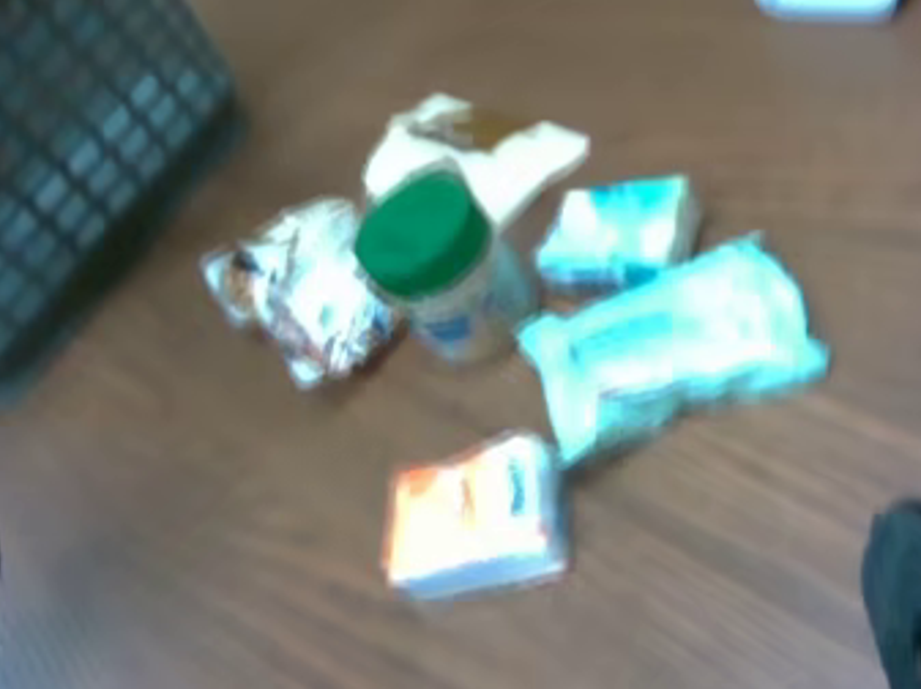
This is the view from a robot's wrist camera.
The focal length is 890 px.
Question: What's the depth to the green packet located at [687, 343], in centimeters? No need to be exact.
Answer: approximately 38 cm

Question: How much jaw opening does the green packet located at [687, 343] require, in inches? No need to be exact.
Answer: approximately 2 in

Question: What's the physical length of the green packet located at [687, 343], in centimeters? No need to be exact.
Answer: approximately 12 cm

